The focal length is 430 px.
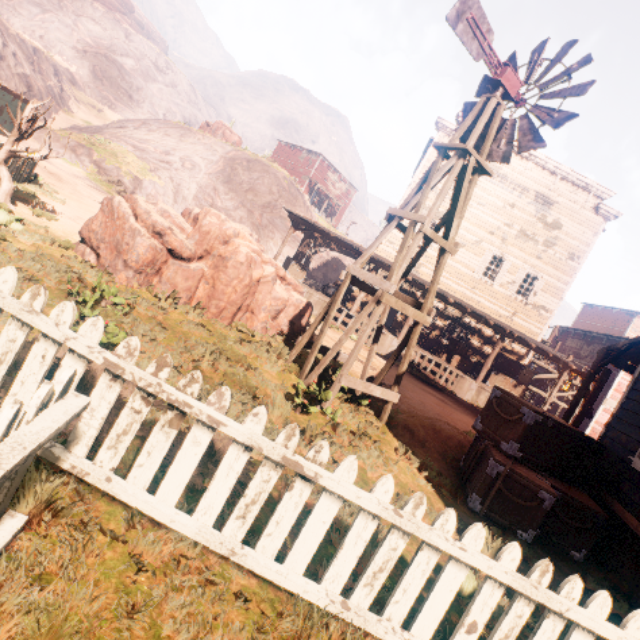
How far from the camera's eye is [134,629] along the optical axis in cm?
245

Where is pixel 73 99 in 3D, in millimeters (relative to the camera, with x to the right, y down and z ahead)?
(-27254, -24665, 47770)

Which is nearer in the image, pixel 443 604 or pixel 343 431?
pixel 443 604

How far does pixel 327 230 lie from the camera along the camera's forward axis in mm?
18958

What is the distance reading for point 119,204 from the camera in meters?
8.54

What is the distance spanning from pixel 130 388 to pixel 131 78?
235 ft

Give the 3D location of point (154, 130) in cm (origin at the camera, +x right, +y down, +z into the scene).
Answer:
(-1434, -1665, 3734)

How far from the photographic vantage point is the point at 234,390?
6280mm

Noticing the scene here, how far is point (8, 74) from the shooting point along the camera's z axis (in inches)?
1374

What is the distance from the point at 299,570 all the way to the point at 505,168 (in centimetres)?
2364

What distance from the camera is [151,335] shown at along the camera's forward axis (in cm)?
626

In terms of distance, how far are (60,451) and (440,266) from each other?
6.95 metres

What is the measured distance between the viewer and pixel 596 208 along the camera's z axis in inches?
859

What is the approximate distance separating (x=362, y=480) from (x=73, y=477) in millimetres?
3831

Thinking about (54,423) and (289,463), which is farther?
(289,463)

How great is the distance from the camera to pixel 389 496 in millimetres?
3039

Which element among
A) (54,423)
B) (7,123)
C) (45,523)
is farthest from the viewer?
(7,123)

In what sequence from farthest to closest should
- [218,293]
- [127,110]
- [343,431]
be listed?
[127,110] > [218,293] > [343,431]

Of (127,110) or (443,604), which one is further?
(127,110)

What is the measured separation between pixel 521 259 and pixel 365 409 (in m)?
17.6

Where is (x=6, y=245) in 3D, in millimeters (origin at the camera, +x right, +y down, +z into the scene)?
(-4953, -1217, 7010)

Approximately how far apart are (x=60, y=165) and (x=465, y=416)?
84.5 feet

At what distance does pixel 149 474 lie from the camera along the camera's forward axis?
3097 mm
